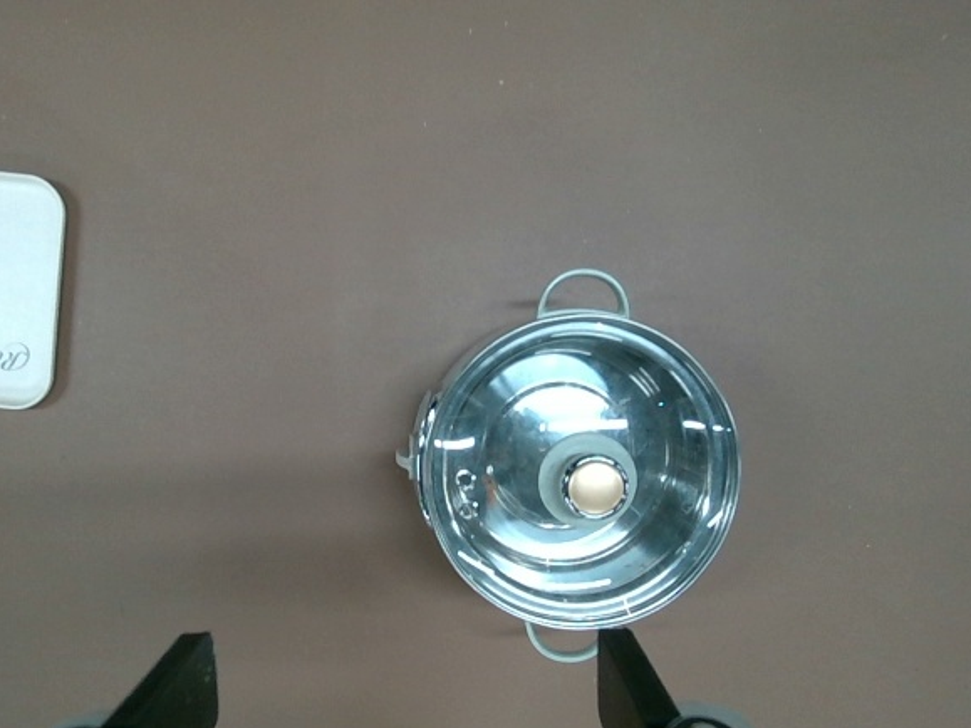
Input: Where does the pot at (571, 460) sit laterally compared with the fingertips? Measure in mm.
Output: 97 mm right, more or less.
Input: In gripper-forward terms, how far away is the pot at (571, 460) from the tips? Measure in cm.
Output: About 28.4 cm along the axis.
